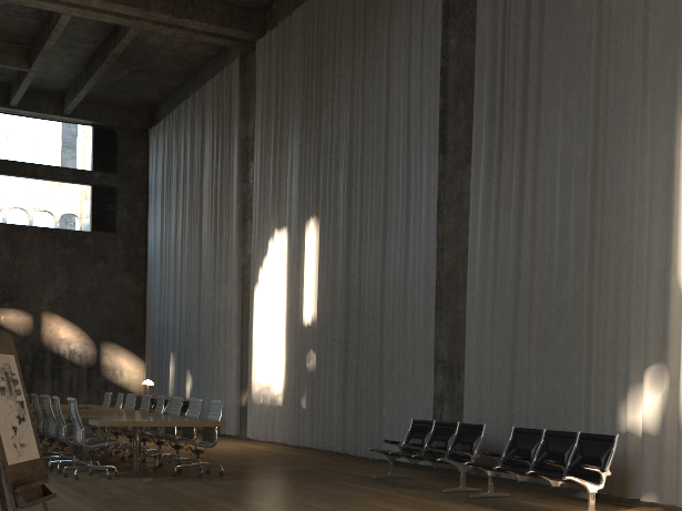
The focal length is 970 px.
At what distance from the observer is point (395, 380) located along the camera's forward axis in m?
15.4

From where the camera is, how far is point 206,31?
22455mm

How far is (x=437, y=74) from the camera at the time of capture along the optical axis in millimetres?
15095

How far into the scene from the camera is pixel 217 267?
926 inches

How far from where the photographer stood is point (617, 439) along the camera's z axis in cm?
961

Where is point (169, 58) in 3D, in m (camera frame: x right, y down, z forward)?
(-4.26, -4.84, 25.77)

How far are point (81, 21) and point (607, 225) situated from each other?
15927 millimetres

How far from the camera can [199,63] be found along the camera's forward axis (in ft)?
85.6

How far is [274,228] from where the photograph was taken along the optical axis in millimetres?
20636

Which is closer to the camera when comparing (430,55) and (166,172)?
(430,55)

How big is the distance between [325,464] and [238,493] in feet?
14.5

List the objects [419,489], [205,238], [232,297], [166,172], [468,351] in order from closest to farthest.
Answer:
[419,489]
[468,351]
[232,297]
[205,238]
[166,172]

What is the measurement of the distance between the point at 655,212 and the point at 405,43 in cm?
663

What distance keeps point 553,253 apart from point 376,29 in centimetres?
652

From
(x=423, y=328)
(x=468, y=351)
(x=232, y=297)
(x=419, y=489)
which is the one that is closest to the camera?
(x=419, y=489)

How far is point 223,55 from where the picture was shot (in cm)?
2479

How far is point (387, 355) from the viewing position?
51.6ft

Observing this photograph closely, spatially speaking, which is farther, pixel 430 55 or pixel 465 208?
pixel 430 55

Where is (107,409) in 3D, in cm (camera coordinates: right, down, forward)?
(-395, 261, 1656)

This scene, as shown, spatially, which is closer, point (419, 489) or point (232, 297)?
point (419, 489)

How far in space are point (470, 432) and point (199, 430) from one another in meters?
13.9

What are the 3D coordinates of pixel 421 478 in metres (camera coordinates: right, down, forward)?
(1.12, 3.08, 13.24)

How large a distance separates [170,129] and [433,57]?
46.7 feet
